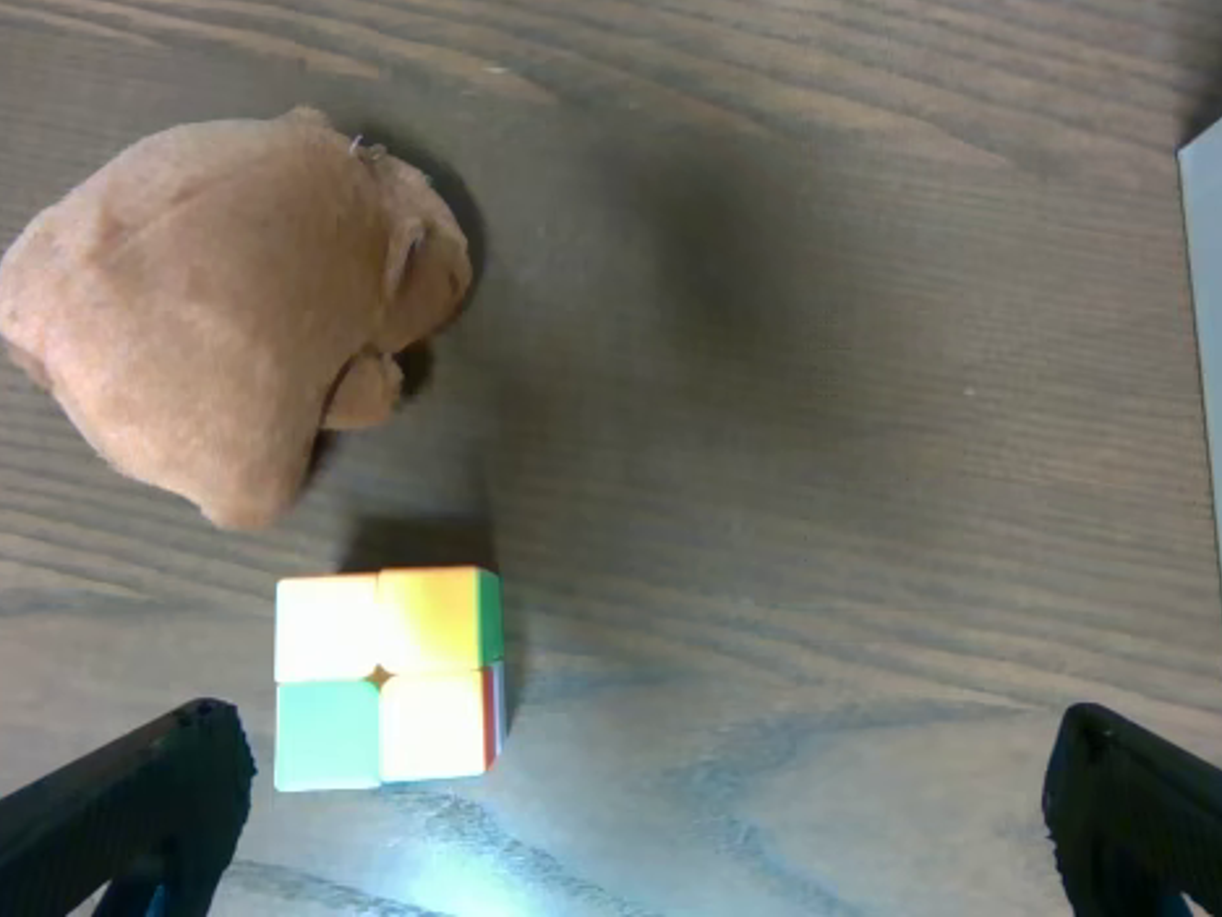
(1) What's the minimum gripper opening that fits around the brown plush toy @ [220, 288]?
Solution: about 9.8cm
